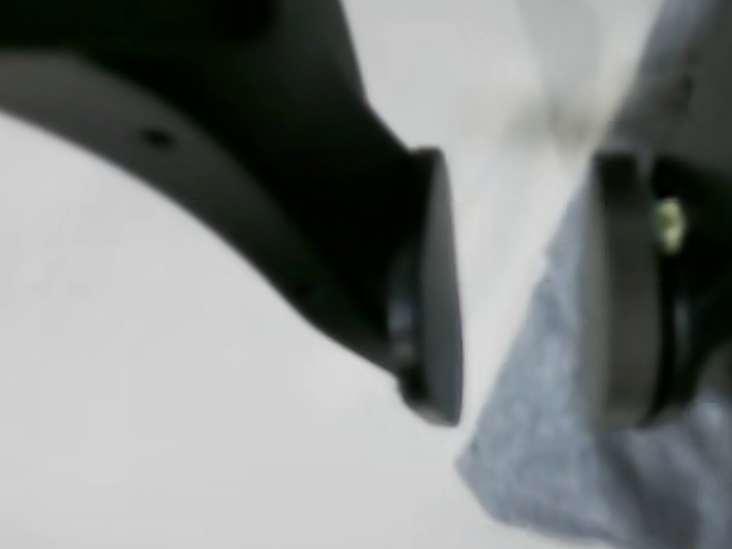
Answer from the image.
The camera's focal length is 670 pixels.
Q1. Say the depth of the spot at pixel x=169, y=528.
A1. ~203 mm

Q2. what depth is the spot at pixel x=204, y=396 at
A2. ~202 mm

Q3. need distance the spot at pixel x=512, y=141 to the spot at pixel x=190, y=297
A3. ~101 mm

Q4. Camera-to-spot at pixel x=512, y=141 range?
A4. ~202 mm

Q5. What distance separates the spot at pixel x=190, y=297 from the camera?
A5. ~199 mm

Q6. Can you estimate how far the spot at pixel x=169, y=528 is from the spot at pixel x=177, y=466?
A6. ~18 mm

